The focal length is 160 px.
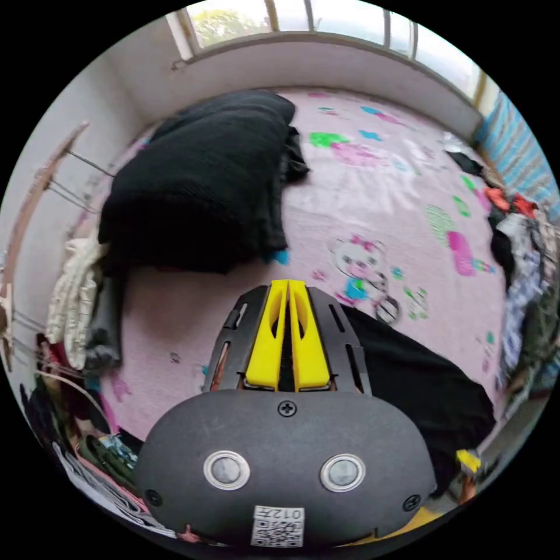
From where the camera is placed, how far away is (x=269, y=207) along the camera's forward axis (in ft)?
0.898

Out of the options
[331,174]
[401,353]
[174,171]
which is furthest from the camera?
[331,174]

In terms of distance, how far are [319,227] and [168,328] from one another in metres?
0.394

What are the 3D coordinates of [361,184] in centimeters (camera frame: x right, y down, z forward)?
(21.8, -27.2, 36.6)

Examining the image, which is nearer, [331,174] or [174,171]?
[174,171]

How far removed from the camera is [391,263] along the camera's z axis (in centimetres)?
30.7

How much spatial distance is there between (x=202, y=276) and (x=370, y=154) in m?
0.638

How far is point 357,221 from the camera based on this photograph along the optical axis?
0.335 metres

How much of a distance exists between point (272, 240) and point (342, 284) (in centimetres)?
15.7

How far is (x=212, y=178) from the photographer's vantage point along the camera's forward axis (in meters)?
0.160

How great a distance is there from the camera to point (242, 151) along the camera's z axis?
18.9 cm

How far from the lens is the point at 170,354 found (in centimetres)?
28.3

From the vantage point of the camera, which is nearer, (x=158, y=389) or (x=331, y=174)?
(x=158, y=389)

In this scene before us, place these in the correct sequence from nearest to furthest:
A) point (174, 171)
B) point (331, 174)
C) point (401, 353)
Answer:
point (174, 171) < point (401, 353) < point (331, 174)

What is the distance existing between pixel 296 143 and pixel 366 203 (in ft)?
0.933

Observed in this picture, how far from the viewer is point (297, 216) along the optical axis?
0.345 meters

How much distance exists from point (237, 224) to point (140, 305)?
0.340 m

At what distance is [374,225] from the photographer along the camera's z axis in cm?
33.1

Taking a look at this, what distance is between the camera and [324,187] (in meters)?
0.366

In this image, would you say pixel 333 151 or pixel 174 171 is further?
pixel 333 151

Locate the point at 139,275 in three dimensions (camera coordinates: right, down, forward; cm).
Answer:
(-37.7, -2.6, 33.8)

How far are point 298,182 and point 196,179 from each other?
0.301m

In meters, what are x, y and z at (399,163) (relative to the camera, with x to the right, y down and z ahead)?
(0.420, -0.430, 0.393)
